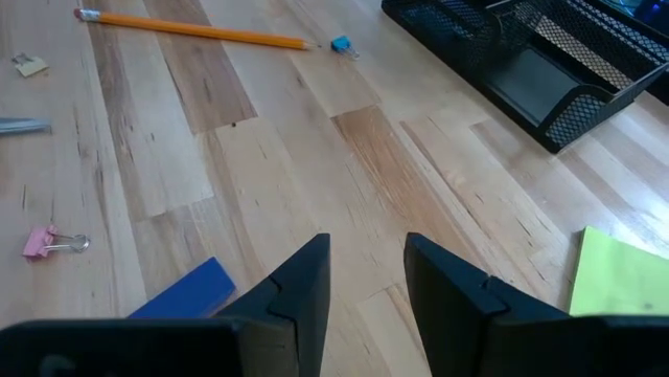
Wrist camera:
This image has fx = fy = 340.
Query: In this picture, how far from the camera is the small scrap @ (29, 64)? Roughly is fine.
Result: 230 millimetres
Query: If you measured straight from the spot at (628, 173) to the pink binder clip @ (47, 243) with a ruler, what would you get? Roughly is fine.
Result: 356 millimetres
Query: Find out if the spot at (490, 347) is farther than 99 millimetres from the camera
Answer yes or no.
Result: No
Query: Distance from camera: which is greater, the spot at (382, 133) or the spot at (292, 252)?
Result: The spot at (382, 133)
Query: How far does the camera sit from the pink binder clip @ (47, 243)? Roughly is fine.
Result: 164 millimetres
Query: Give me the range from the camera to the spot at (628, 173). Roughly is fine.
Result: 238 millimetres
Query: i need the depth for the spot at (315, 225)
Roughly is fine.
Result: 188 millimetres
